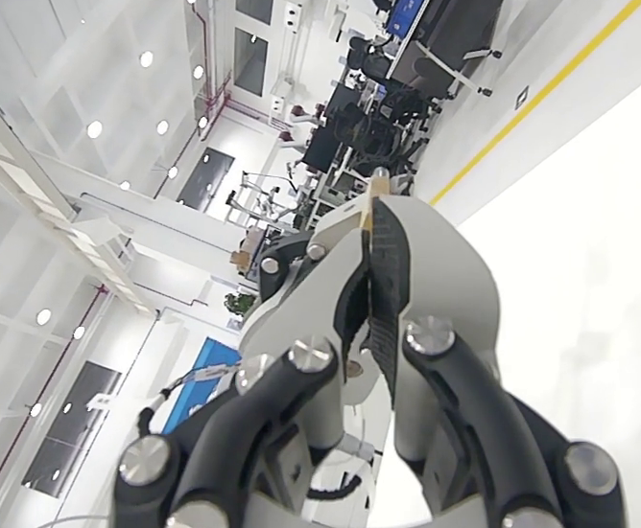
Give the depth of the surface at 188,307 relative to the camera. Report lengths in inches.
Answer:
~253.4 inches.
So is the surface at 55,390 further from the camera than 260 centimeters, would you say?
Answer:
Yes.
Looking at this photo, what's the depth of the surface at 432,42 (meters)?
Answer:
~3.111 meters.
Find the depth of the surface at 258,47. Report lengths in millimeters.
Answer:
~6427 millimeters.
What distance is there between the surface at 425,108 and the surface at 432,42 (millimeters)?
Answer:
~1620 millimeters.
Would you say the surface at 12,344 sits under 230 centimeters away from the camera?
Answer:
No.
